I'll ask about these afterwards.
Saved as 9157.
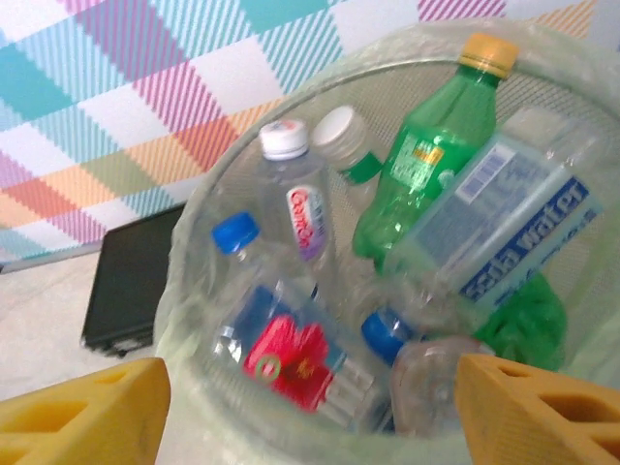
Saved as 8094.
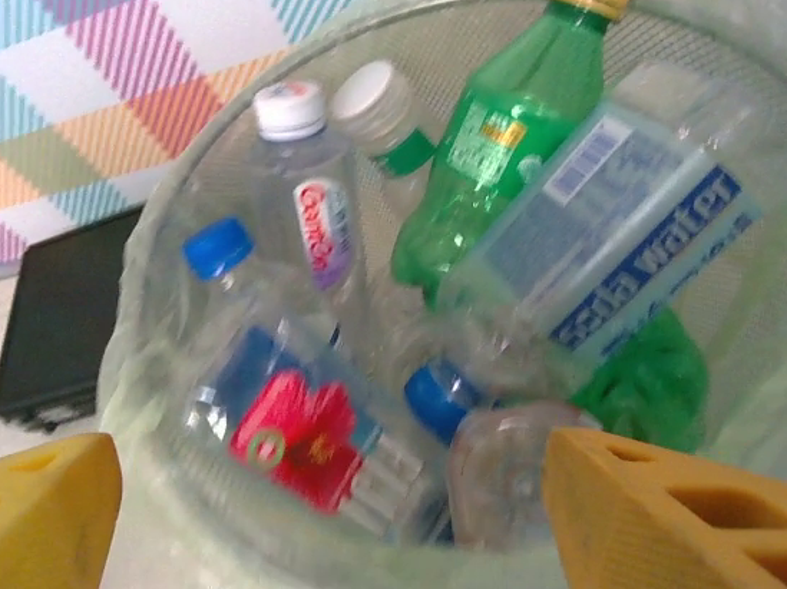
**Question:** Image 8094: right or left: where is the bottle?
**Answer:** right

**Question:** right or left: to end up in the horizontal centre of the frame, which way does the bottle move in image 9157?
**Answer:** left

